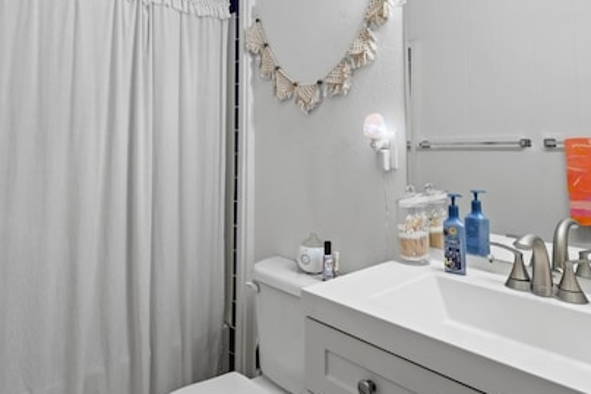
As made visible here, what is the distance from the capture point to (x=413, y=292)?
1101 mm

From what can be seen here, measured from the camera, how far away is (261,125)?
6.17ft

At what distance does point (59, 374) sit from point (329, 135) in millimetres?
1359

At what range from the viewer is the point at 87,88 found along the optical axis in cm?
152

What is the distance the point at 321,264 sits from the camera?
1.54 metres

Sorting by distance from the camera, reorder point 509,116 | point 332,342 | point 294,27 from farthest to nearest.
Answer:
point 294,27 → point 509,116 → point 332,342

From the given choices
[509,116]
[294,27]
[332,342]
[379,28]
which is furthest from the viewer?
[294,27]

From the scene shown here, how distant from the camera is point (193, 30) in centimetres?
181

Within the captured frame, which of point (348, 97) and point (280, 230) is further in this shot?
point (280, 230)

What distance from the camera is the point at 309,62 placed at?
1613 mm

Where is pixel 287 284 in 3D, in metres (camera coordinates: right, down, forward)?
(-0.03, 0.31, 1.48)

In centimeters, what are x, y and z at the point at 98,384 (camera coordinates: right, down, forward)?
(-78, 73, 164)

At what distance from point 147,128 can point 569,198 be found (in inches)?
58.3

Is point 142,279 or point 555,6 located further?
point 142,279

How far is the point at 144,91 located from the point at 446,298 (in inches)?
53.9

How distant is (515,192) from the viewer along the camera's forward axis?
114 cm

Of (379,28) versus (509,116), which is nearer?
(509,116)

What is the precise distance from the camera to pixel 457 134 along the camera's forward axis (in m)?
1.24

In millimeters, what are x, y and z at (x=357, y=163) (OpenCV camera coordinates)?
(224, -128, 1488)

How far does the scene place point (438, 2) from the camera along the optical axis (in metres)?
1.23

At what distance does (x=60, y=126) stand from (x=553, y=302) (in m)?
1.62

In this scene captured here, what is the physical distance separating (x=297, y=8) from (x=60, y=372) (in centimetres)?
170

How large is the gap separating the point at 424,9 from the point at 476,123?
1.31 ft
